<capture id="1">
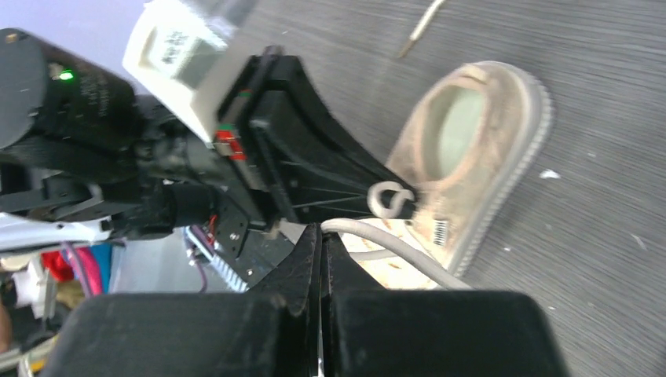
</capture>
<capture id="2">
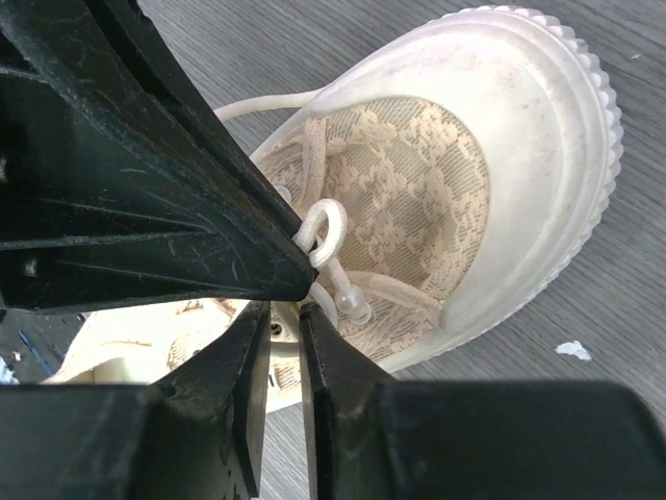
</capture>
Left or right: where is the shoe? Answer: right
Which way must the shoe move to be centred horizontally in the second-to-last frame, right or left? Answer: left
